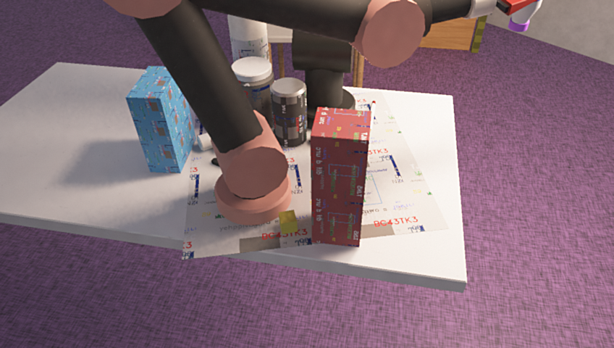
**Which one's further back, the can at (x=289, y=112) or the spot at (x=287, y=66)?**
The spot at (x=287, y=66), by depth.

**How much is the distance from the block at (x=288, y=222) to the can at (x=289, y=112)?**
I get 0.223 m.

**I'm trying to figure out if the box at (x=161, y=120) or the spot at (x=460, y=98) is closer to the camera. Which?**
The box at (x=161, y=120) sits closer.

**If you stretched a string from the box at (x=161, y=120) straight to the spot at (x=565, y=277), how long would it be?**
Roughly 1.350 m.

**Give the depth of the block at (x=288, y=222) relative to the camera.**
0.696 m from the camera.

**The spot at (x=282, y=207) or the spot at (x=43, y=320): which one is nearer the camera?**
I'd say the spot at (x=282, y=207).

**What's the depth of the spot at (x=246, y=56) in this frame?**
Estimated at 0.919 m.

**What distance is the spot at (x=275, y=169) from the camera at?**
Maybe 0.675 m.

